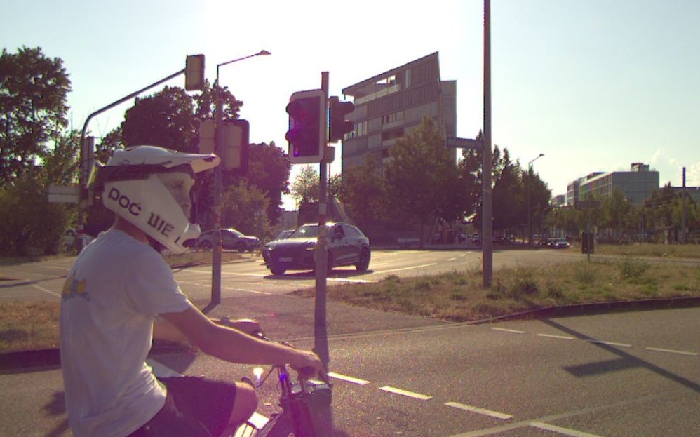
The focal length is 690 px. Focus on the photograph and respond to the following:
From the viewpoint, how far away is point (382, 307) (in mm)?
11166

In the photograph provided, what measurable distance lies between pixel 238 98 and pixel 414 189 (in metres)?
19.8

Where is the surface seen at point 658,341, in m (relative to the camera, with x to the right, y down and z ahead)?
(3.74, 1.43, 8.83)

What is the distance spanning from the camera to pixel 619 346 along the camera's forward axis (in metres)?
8.30

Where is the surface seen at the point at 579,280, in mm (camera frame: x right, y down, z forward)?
(4459, 1167, 14078)

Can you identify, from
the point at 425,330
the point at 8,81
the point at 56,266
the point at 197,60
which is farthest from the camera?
the point at 8,81

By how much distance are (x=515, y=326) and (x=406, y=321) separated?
146cm

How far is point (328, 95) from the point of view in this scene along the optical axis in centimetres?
979

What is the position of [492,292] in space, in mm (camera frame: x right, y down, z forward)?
(2404, 1226, 12144)

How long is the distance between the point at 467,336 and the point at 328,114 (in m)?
3.44

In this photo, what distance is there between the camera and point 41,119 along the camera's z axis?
229 ft

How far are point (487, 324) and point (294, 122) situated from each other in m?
3.81

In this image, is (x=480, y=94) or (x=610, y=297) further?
(x=480, y=94)

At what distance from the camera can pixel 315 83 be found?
9848 millimetres

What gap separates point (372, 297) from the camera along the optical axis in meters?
12.2

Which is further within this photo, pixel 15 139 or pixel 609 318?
pixel 15 139

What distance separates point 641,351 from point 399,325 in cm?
296

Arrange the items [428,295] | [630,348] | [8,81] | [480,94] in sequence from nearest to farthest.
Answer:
[630,348] < [428,295] < [480,94] < [8,81]

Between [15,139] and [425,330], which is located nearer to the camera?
[425,330]

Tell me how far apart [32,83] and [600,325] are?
67513 millimetres

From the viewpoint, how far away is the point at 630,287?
13.2 meters

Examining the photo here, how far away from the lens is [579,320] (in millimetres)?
10353

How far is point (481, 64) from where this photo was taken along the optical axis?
14576mm
